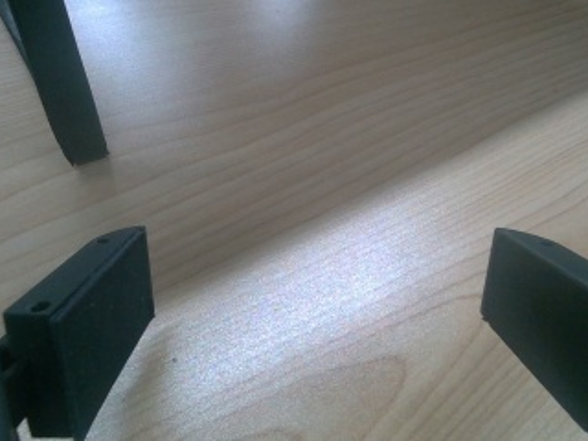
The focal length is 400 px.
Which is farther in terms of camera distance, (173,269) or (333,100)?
(333,100)

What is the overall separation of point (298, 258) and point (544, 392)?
8.2 cm

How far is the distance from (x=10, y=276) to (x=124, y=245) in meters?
0.062

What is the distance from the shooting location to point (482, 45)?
0.245 metres

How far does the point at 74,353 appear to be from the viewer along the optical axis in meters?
0.063

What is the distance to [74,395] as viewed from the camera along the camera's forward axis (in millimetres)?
62

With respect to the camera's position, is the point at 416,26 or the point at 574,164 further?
the point at 416,26

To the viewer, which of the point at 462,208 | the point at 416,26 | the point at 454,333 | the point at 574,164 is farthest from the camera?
the point at 416,26

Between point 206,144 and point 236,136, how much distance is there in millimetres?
13

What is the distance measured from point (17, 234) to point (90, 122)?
0.044m

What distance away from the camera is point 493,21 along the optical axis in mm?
269

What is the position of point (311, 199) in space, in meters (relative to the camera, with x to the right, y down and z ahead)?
(0.006, -0.008, 0.151)

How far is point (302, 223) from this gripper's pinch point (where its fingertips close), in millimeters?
31

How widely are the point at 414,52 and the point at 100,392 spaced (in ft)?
0.751

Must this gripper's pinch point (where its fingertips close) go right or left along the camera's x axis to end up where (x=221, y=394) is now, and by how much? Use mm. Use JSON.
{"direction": "left", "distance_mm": 26}

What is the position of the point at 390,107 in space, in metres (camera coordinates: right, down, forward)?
(0.046, -0.055, 0.194)

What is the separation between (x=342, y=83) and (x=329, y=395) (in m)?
0.150

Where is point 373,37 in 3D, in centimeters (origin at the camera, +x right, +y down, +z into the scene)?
(4.7, -10.7, 23.4)

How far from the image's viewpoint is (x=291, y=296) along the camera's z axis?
4.92 inches

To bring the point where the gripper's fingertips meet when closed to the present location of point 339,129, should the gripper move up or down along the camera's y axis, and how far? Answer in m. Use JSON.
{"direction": "up", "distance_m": 0.048}

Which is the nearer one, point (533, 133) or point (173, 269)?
point (173, 269)

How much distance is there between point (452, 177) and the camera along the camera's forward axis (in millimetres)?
168

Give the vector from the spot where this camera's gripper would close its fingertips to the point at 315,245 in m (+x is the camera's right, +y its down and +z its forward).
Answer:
(0.001, 0.001, 0.024)

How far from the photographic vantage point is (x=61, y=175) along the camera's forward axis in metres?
0.143

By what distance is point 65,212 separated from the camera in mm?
133

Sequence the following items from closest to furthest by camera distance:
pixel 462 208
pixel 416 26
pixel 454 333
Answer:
pixel 454 333 → pixel 462 208 → pixel 416 26

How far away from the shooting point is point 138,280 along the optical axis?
0.287 ft
